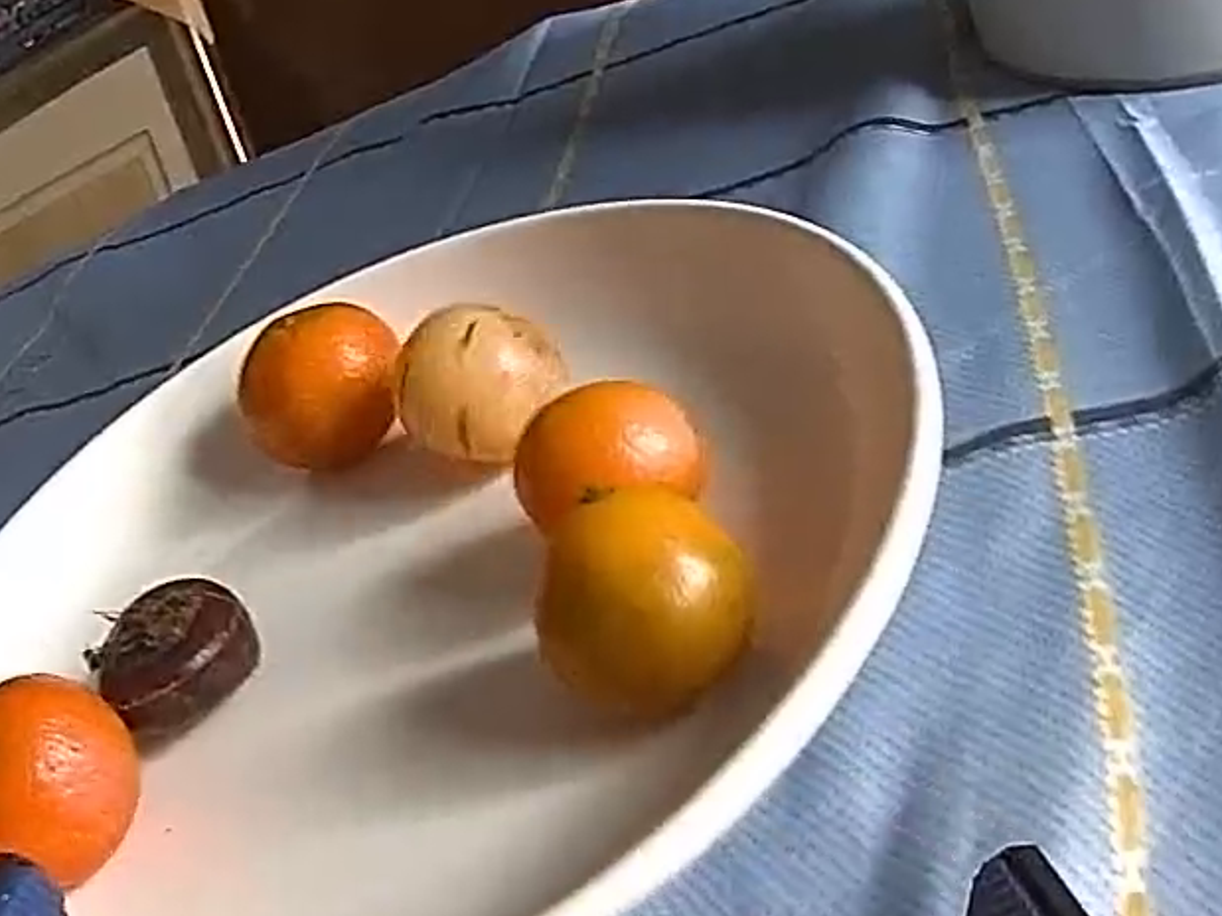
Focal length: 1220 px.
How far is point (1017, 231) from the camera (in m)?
0.294
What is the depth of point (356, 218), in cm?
51.1
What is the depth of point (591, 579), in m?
0.195
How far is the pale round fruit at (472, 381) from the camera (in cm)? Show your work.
Real span ≈ 4.0 cm
Endpoints: (423, 451), (520, 316)
Span in the image = √((520 - 423)² + (451 - 316)²) = 166 px
Distance from the camera = focal length × real span / span in the image = 1220 × 4.0 / 166 = 29.4 cm
